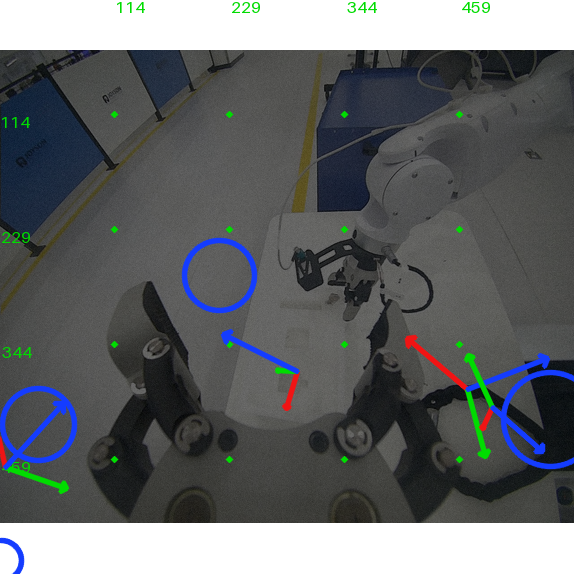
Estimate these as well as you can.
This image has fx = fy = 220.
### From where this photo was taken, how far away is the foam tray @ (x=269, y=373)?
around 1.4 ft

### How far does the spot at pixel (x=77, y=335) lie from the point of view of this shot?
around 4.4 ft

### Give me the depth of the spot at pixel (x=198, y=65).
around 13.8 ft

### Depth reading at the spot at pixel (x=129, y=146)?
around 10.0 ft

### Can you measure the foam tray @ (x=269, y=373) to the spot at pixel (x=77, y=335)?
around 5.2 ft

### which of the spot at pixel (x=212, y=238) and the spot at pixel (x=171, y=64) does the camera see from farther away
the spot at pixel (x=171, y=64)

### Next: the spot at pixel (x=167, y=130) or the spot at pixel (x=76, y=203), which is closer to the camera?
the spot at pixel (x=76, y=203)

